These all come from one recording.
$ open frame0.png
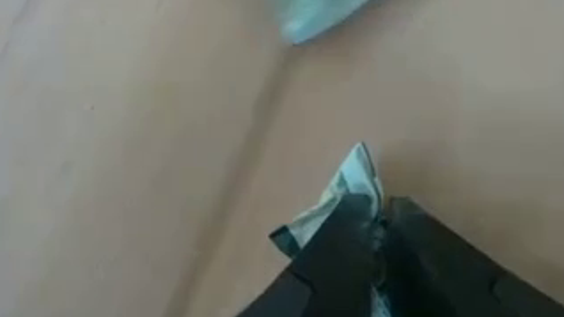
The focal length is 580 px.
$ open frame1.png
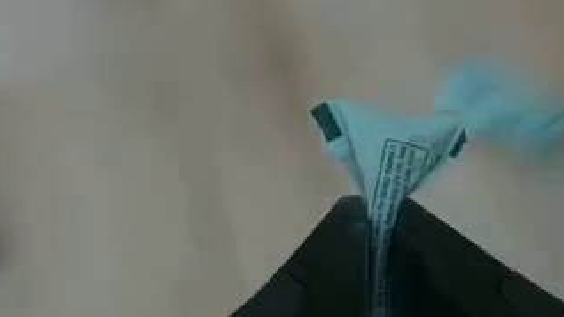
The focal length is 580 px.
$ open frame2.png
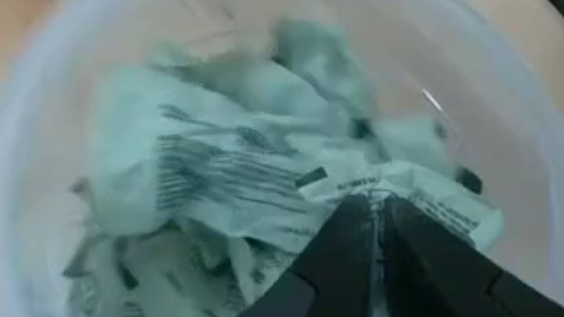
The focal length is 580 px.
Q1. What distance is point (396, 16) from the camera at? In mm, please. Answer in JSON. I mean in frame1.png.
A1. {"estimate_mm": 220}

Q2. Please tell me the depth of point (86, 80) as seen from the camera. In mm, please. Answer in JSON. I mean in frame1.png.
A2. {"estimate_mm": 214}

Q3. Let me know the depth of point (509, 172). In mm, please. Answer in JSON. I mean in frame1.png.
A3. {"estimate_mm": 195}

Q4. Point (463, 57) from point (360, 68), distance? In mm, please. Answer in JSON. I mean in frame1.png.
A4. {"estimate_mm": 39}

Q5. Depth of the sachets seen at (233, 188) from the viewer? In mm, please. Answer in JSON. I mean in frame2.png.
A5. {"estimate_mm": 109}

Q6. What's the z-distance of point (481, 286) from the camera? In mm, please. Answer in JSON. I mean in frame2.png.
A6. {"estimate_mm": 70}

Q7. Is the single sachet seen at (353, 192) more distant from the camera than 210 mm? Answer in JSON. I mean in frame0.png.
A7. {"estimate": false}

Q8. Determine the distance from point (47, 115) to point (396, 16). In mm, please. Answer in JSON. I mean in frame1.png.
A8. {"estimate_mm": 134}

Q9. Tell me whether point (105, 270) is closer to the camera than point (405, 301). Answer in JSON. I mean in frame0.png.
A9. {"estimate": false}

